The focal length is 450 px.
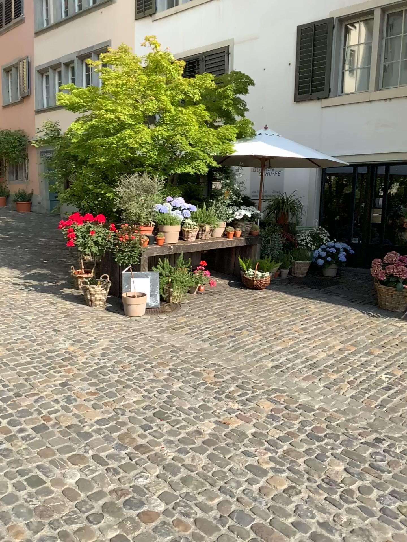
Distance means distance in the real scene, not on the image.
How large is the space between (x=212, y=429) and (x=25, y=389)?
4.50 ft

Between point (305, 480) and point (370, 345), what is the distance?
2.69 metres

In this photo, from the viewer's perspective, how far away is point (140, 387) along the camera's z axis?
333cm

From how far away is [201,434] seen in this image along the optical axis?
9.05ft

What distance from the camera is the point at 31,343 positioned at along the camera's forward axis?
4.09m

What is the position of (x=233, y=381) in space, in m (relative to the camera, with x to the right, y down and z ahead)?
(0.23, 0.89, 3.58)

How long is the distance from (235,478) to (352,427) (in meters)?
1.02

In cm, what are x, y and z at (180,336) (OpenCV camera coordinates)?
(-25, 68, 458)

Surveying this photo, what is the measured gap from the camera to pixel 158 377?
355 centimetres

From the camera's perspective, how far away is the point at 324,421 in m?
3.02

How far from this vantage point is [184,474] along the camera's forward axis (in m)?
2.36

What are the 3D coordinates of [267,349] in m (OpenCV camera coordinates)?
(0.61, 0.78, 4.39)

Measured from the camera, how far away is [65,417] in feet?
9.32

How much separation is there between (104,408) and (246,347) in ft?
5.93

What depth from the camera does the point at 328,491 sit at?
230cm

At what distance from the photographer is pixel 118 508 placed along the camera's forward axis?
6.83 ft

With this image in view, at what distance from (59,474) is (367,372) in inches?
108
